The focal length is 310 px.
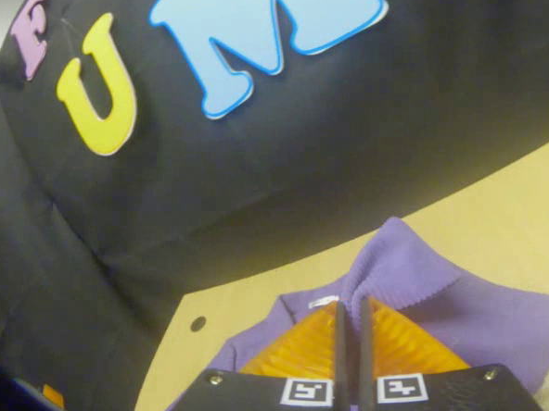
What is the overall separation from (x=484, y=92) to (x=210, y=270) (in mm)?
752

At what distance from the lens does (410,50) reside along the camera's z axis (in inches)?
13.42

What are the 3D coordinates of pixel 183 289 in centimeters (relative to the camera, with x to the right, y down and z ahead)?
(-29.1, 29.2, 85.8)

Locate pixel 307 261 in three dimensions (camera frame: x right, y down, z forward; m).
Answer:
(0.064, 0.133, 0.609)

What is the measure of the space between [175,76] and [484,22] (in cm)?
54.1

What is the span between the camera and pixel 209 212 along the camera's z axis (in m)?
0.637

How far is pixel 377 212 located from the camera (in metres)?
0.523

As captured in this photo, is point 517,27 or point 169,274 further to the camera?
point 169,274

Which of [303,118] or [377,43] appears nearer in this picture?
[377,43]

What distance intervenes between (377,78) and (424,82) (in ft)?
0.238

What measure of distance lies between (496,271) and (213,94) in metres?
0.533

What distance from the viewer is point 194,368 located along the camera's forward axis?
1.685 feet

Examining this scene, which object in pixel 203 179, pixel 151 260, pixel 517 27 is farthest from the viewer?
pixel 151 260

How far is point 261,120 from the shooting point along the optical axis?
0.479 m

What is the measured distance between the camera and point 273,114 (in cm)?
46.6

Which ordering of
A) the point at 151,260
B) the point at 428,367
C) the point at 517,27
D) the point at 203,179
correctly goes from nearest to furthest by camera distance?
the point at 428,367
the point at 517,27
the point at 203,179
the point at 151,260

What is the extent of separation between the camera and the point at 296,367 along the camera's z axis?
3.30 inches

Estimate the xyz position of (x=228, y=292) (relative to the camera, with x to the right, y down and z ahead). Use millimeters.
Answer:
(-120, 240, 694)

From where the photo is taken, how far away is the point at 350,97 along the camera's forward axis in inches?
16.17

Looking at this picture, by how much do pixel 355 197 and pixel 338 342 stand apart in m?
0.441

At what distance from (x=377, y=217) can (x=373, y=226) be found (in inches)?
1.03

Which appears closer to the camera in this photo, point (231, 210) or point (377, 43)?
point (377, 43)

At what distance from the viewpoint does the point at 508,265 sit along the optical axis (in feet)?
0.919
